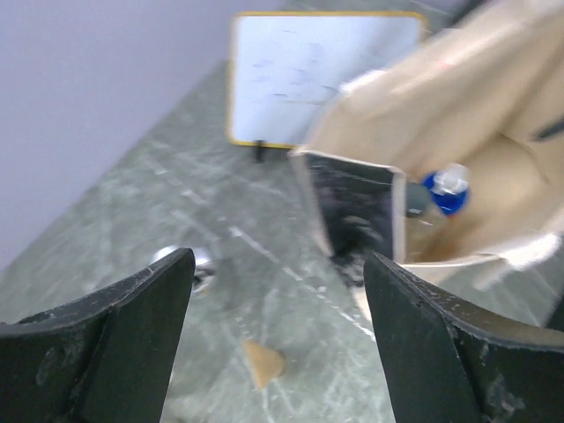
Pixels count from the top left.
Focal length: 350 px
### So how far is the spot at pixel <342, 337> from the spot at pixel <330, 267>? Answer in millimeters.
99 millimeters

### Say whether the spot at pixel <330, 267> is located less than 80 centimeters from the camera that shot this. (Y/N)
Y

